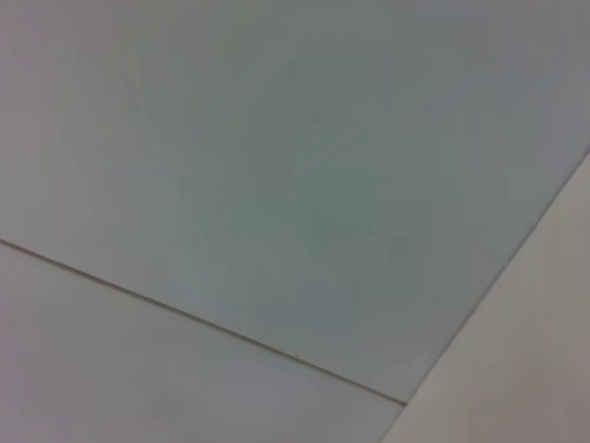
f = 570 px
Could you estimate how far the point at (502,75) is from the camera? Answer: 0.380 m
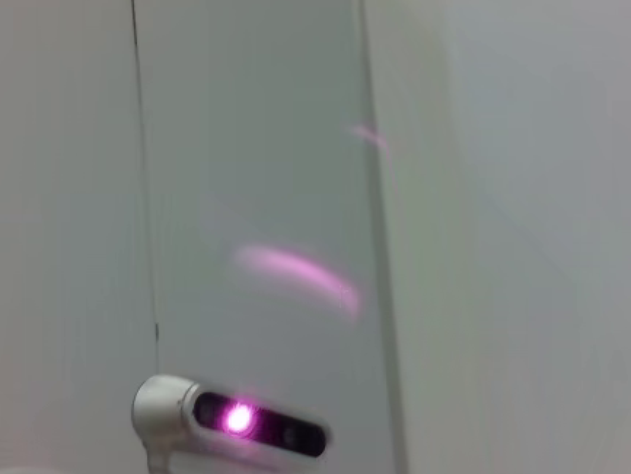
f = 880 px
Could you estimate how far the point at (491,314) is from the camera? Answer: 0.955 m
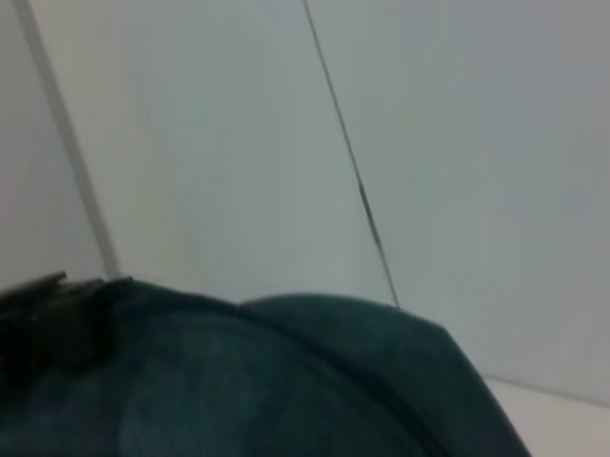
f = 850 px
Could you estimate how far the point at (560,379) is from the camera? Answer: 0.545 m
